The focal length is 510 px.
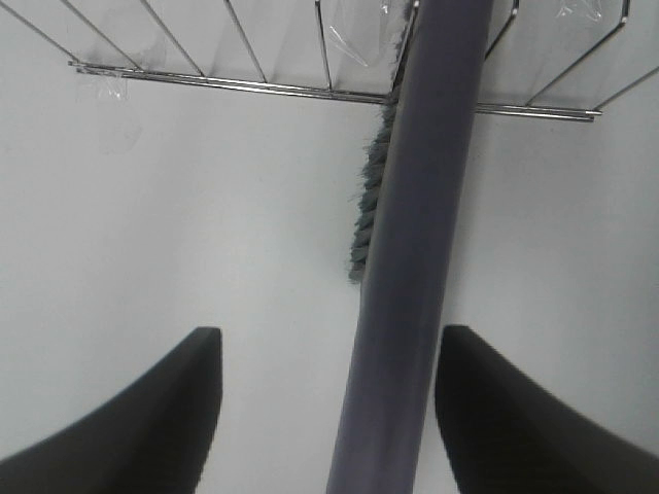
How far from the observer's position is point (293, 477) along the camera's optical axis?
11.95 inches

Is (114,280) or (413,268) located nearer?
(413,268)

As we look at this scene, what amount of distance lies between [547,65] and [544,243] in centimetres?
10.0

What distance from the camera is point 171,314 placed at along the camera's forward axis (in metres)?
0.30

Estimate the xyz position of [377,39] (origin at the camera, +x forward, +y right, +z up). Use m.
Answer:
(0.296, 0.027, 0.109)

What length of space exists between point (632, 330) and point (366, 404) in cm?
19.5

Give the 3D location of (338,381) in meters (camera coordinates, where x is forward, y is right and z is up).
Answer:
(0.301, 0.005, -0.089)

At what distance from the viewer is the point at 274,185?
0.30 meters

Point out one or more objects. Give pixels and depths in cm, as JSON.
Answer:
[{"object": "handle", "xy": [422, 258], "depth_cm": 18.2}]

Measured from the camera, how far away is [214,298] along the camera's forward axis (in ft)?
1.00

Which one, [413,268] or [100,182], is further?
[100,182]

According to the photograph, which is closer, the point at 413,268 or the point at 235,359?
the point at 413,268

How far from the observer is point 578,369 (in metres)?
0.29

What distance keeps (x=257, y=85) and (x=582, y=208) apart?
0.20m

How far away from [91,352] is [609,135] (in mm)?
323

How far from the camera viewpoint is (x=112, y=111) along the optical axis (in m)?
0.30

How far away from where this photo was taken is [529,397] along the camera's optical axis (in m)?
0.09

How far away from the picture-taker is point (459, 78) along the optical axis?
0.632ft
